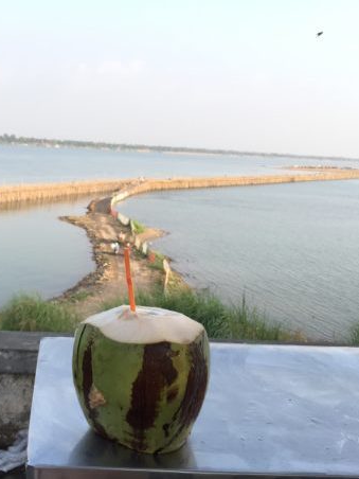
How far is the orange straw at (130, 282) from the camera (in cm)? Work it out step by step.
Opposite edges: (125, 245), (132, 312)
Actual span ≈ 16.5 cm
Apparent span = √((132 - 125)² + (312 - 245)²) = 67 px
Focal length ≈ 580 px
Distance from the camera = focal length · actual span / apparent span = 580 · 16.5 / 67 = 142.8 cm
